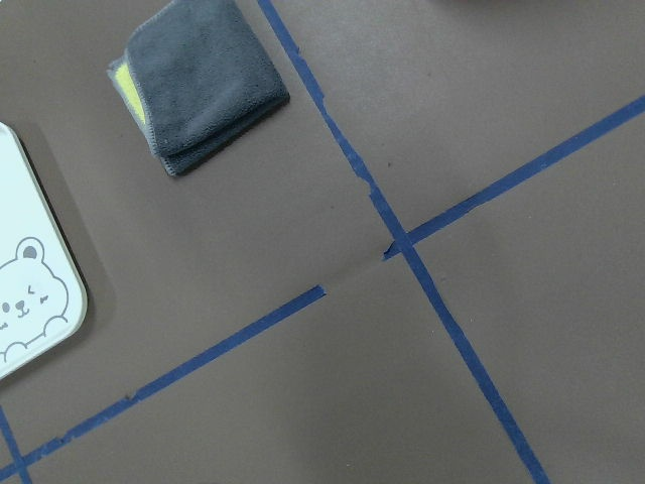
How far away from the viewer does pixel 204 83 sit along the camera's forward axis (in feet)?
1.25

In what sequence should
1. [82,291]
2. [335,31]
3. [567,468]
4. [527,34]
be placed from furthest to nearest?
[82,291] > [335,31] > [527,34] > [567,468]

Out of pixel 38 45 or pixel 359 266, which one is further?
pixel 38 45

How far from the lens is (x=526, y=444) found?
12.75 inches

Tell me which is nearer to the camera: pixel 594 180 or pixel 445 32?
pixel 594 180

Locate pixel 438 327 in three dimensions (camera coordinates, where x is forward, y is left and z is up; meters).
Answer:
(0.342, -0.085, -0.064)

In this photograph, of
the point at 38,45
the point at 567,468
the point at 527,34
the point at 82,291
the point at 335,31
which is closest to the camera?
the point at 567,468

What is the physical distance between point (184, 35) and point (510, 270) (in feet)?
1.05

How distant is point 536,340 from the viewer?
32.7 centimetres

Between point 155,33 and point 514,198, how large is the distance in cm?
32.3

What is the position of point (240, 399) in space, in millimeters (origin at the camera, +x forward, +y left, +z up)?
(374, 67, -128)

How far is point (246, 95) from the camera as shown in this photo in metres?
0.37

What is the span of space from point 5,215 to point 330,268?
316mm

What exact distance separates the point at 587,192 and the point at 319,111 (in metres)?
0.20

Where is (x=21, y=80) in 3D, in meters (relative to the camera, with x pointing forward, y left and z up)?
(0.445, 0.290, 0.154)

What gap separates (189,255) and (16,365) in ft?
0.63

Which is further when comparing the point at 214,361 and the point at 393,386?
the point at 214,361

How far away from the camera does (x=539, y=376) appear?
325 mm

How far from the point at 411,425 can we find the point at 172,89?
32.6 centimetres

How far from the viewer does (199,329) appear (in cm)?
38.6

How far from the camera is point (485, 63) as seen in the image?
0.35 meters

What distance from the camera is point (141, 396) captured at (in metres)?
0.40

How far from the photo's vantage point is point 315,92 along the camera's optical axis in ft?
1.23
